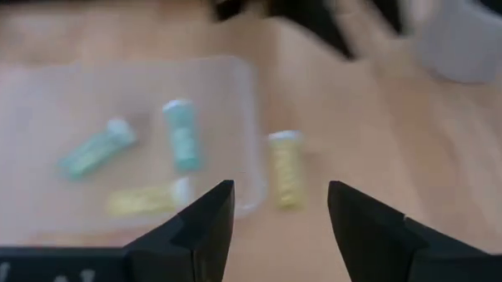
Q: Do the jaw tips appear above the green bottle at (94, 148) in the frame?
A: no
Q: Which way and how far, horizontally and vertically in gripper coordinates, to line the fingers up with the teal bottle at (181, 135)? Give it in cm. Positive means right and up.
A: [-8.2, -2.2]
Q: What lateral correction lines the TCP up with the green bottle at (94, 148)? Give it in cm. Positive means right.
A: -16.2
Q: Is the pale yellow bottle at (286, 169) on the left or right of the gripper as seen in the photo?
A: right
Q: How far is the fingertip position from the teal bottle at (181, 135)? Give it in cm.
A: 17.5
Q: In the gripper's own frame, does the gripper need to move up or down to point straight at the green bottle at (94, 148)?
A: down
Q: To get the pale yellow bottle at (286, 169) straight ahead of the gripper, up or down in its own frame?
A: down
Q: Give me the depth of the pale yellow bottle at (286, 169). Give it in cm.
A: 24.6
